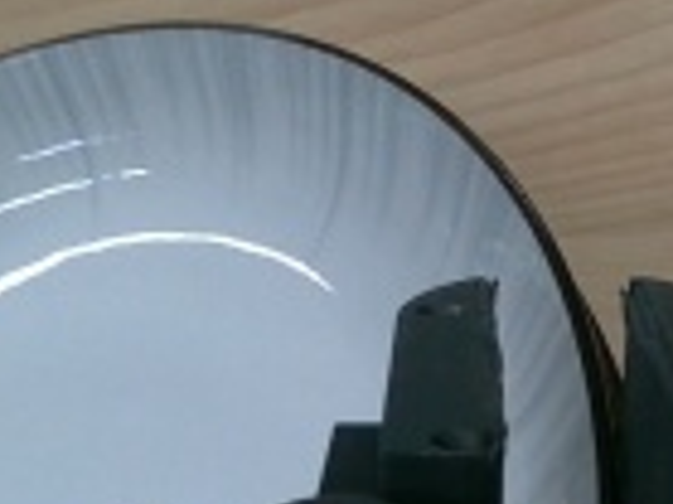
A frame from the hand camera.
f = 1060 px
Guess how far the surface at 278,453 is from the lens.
16.1 cm
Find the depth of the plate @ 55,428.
18.0 cm
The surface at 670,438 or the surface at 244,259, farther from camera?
the surface at 244,259
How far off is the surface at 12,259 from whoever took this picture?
19.8 cm
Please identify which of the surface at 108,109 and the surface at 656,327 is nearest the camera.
the surface at 656,327
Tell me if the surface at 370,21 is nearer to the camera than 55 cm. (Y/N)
Y
